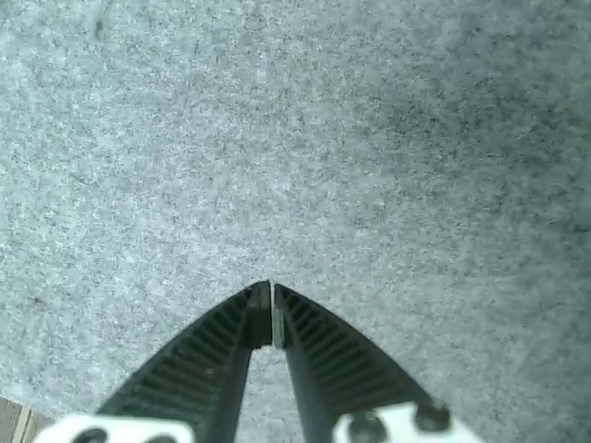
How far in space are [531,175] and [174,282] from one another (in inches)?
7.81

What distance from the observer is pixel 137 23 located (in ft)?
0.68

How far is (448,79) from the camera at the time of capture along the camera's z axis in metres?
0.20

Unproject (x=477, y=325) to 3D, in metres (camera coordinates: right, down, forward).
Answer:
(0.101, 0.057, 0.231)

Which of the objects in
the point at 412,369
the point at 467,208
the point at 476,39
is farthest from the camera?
the point at 412,369

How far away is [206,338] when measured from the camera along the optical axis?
10.4 cm

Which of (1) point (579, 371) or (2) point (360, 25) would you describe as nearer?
(2) point (360, 25)

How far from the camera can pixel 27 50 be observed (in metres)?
0.21

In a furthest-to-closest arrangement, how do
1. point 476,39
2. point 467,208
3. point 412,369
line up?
point 412,369 → point 467,208 → point 476,39

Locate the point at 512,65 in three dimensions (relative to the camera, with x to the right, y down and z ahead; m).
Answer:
(0.103, -0.074, 0.198)

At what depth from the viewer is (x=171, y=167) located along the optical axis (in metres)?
0.22

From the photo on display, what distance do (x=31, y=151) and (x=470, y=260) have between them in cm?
24.4

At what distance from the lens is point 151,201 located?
229 millimetres

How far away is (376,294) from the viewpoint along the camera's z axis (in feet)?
0.76

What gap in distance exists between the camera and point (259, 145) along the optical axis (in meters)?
0.22

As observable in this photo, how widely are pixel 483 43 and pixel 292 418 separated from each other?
23.1cm

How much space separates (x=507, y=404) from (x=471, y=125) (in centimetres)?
15.9

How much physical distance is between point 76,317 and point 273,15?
0.20 meters

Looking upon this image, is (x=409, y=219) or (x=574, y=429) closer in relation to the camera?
(x=409, y=219)

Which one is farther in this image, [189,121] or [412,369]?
[412,369]

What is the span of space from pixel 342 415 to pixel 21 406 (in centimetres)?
27.8

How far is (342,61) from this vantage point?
8.01 inches

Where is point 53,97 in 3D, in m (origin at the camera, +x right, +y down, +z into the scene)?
(-0.126, -0.065, 0.219)
